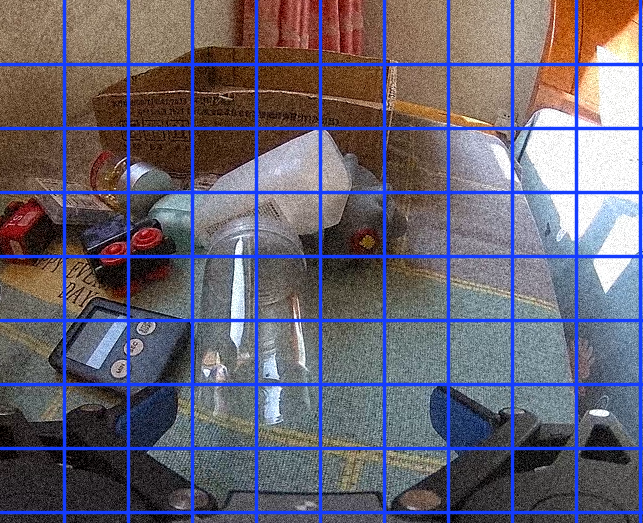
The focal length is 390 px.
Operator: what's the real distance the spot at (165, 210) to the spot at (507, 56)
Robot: approximately 58.8 inches
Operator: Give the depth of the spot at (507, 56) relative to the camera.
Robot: approximately 48.9 inches
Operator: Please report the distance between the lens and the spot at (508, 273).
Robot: approximately 10.3 inches
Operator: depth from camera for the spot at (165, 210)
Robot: approximately 9.8 inches
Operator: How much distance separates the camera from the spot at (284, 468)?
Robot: approximately 5.9 inches
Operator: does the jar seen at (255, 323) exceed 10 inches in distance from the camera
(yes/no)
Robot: no
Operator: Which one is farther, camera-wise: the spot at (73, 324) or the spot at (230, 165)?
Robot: the spot at (230, 165)
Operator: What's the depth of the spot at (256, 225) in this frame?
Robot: approximately 7.6 inches
